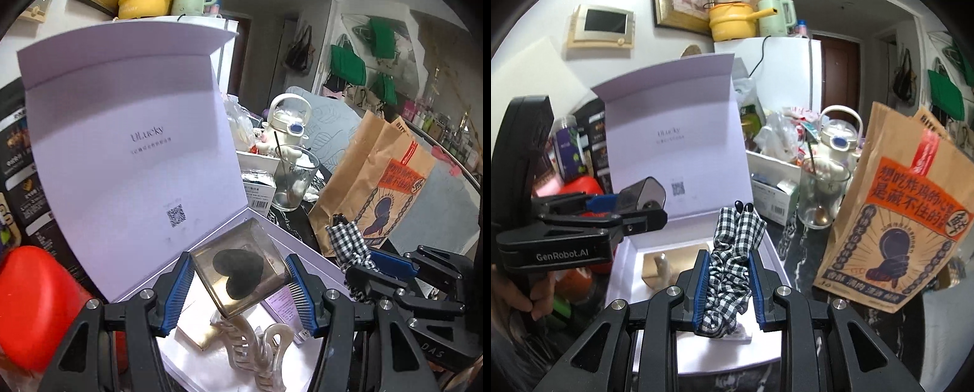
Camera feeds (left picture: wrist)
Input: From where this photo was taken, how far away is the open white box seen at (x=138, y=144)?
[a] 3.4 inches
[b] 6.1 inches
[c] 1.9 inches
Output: b
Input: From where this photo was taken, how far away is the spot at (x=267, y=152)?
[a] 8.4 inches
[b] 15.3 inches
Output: b
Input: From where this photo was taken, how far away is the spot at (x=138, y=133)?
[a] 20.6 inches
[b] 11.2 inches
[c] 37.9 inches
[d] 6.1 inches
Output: d
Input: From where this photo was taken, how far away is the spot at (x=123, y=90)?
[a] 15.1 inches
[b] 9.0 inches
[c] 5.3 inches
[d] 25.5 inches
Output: c
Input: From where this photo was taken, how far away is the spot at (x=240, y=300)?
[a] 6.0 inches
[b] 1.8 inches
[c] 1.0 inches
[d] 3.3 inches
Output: d
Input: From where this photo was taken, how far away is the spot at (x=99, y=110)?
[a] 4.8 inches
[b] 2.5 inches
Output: a
